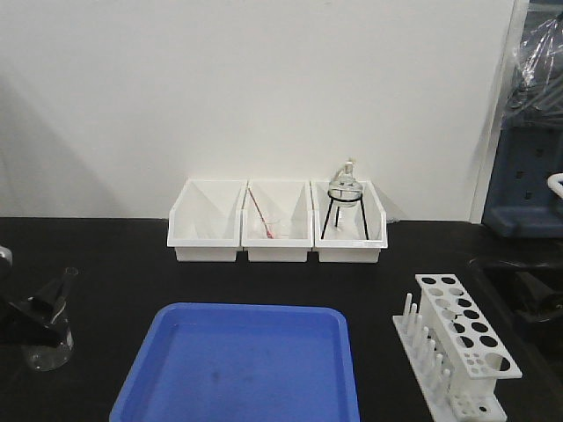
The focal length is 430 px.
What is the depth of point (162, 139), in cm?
106.3
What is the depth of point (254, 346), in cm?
73.0
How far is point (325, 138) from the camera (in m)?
1.056
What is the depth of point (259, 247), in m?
0.937
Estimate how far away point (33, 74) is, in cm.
100.8
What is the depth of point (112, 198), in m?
1.140
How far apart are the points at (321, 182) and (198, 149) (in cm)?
31.9
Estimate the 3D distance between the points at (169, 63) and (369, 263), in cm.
64.2
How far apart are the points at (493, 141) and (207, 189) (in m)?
0.709
